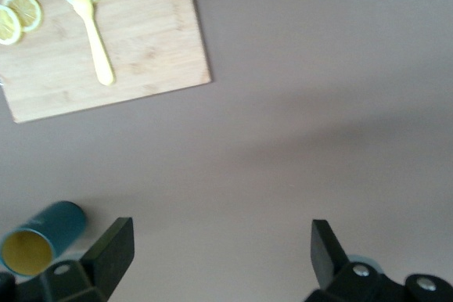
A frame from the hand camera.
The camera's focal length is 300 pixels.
left/right shift for the cutting board at (102,35): left 21 centimetres
the cutting board at (102,35) camera distance: 47 centimetres
Wrist camera up/down from the tool axis toward the cutting board at (102,35): up
